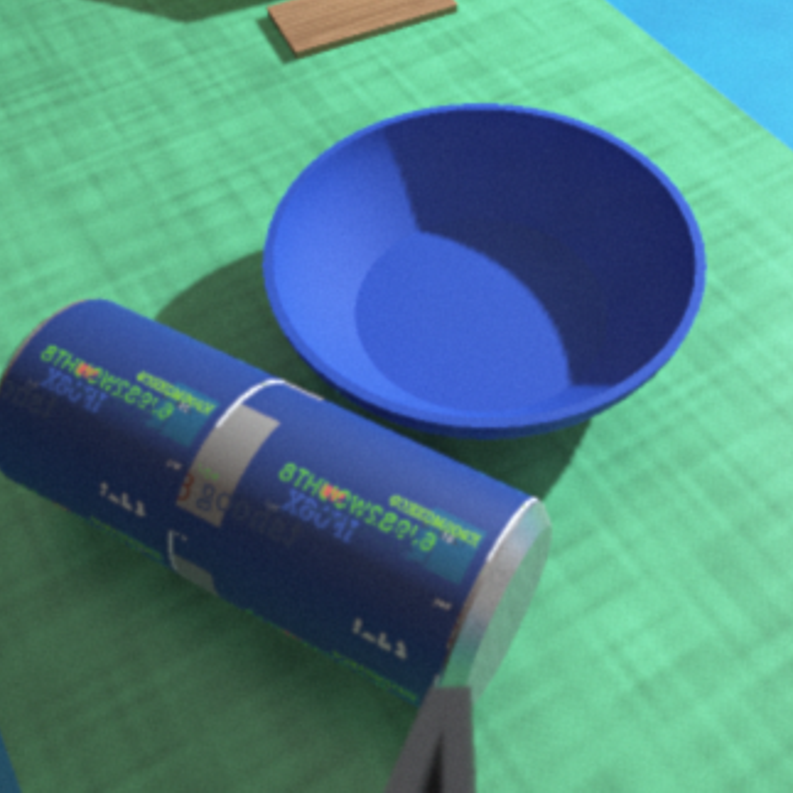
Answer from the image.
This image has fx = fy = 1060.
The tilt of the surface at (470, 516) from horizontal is 12 degrees.
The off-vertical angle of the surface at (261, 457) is 81 degrees.
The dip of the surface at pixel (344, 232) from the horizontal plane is 44 degrees.
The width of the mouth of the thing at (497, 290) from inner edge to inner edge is 11.9 cm.
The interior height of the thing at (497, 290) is 2.8 cm.
